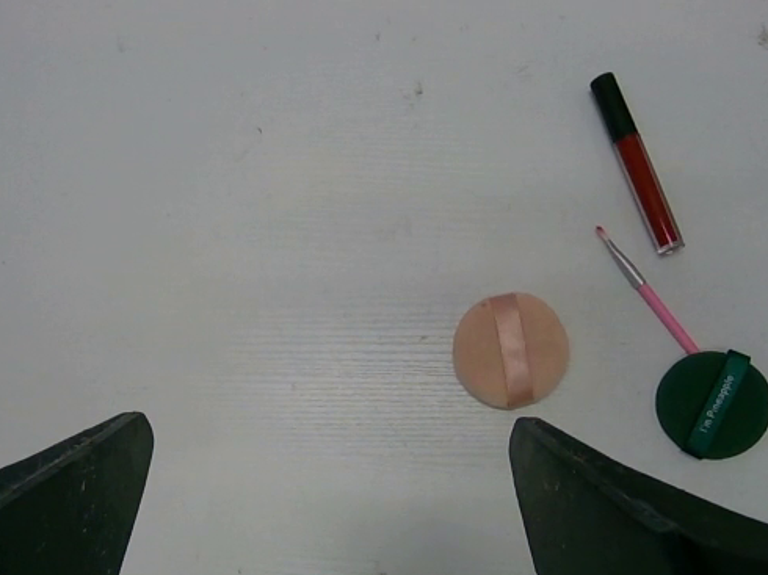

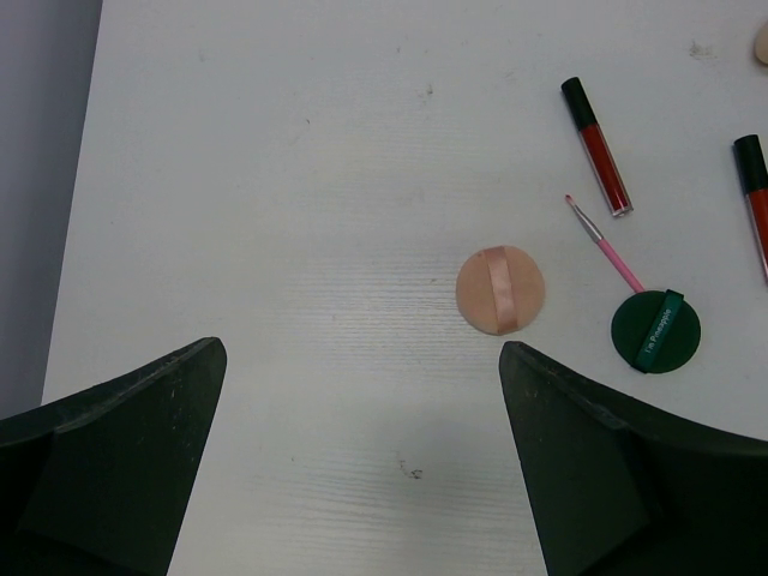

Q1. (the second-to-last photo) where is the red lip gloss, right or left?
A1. right

